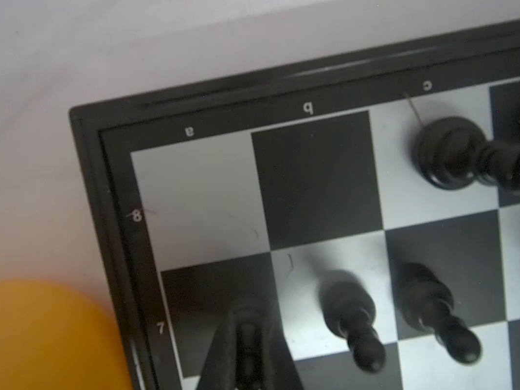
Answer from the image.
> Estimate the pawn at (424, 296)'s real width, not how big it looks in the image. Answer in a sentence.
Side to side, the width of the pawn at (424, 296) is about 0.013 m.
